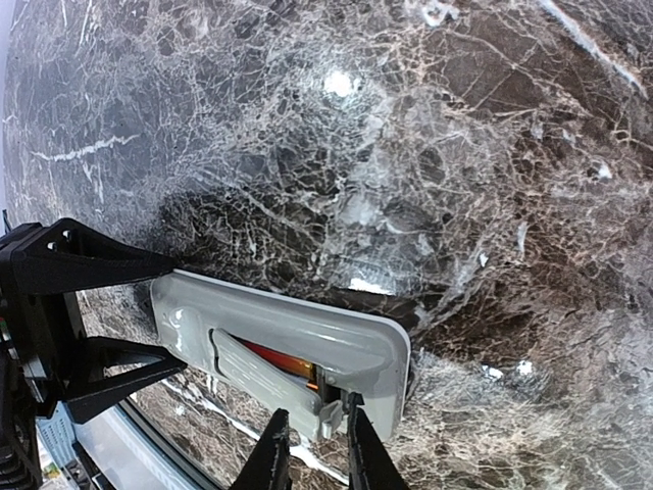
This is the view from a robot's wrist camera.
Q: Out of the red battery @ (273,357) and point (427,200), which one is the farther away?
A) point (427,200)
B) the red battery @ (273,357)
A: B)
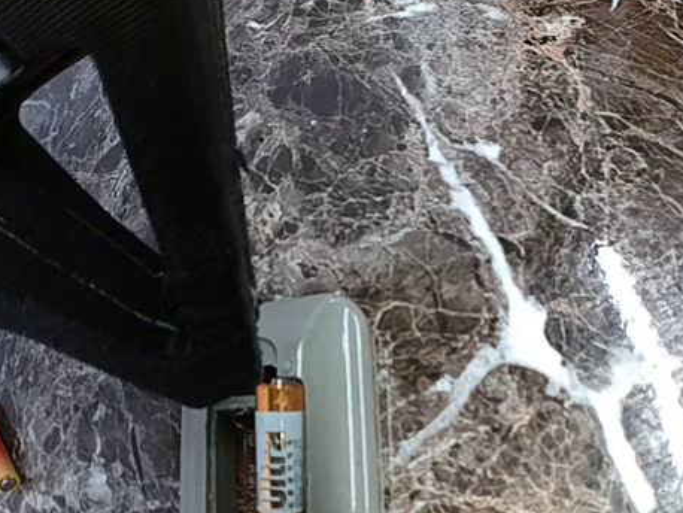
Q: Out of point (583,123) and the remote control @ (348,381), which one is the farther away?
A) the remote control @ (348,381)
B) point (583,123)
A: B)
